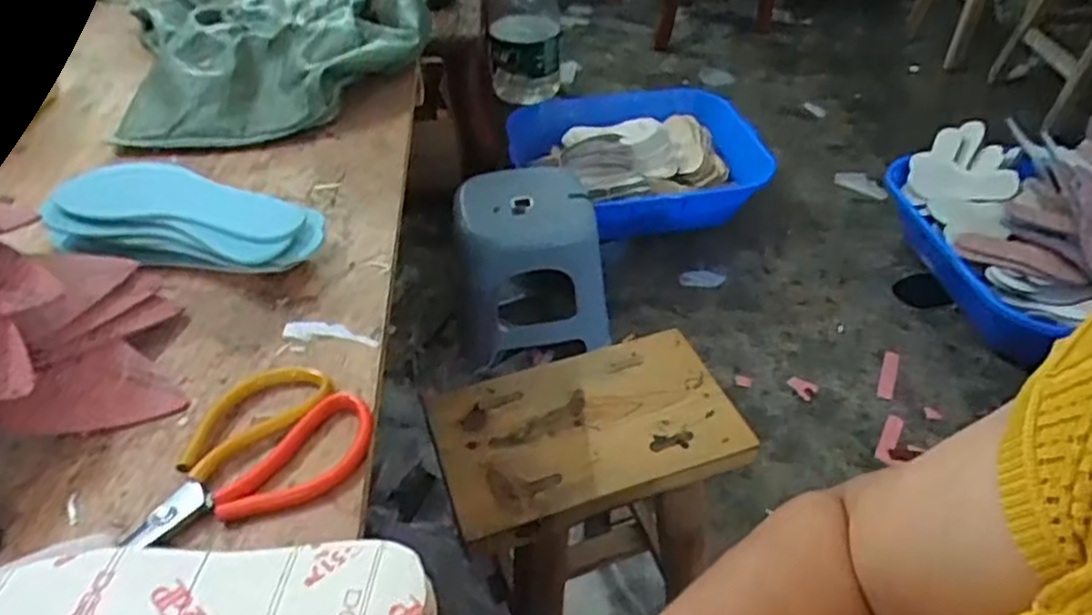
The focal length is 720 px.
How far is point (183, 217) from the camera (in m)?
0.563
